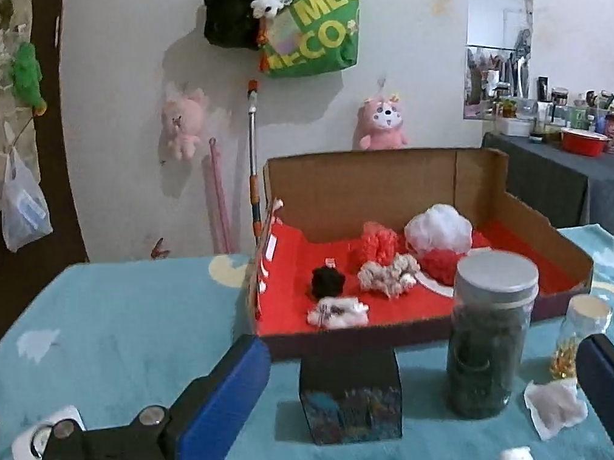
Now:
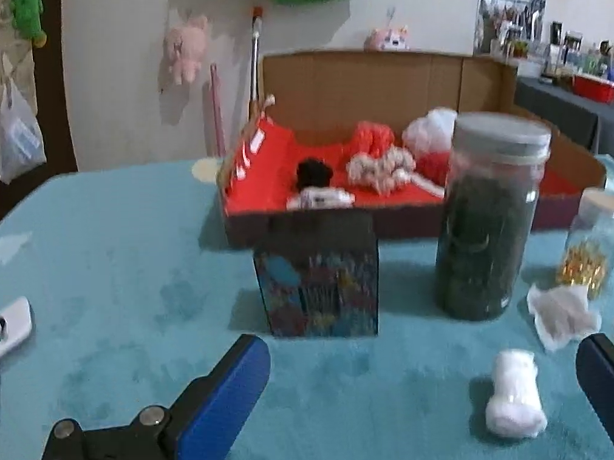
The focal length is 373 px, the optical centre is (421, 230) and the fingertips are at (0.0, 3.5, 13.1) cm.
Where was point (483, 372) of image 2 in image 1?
out of view
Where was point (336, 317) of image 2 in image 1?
[368, 429]
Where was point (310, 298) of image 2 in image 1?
[346, 418]
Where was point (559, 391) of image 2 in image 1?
out of view
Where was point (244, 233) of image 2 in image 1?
[276, 350]
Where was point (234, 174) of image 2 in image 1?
[258, 292]
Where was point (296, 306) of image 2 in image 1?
[334, 423]
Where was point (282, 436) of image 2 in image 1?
out of view
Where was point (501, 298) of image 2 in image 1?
[502, 398]
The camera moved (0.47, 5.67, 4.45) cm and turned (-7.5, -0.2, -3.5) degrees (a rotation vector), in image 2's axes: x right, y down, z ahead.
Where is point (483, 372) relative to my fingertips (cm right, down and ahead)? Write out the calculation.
Same point in image 1: out of view, so can't triangulate
Depth by eye ≈ 20.6 cm
Right of the camera ≈ 3.6 cm
Down from the camera ≈ 8.4 cm
Offset = (right, down, depth) - fingertips = (3.6, 8.4, 20.6) - (0.0, 3.5, 13.1) = (3.6, 4.9, 7.5) cm
Is that point where the fingertips would close? no
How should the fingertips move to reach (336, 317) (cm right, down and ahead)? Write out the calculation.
Same point in image 1: (368, 429)
Lens distortion: too large to triangulate
Depth by eye ≈ 21.2 cm
Right of the camera ≈ -5.0 cm
Down from the camera ≈ 5.1 cm
Offset = (right, down, depth) - fingertips = (-5.0, 5.1, 21.2) - (0.0, 3.5, 13.1) = (-5.0, 1.6, 8.1) cm
Is that point where the fingertips would close? no
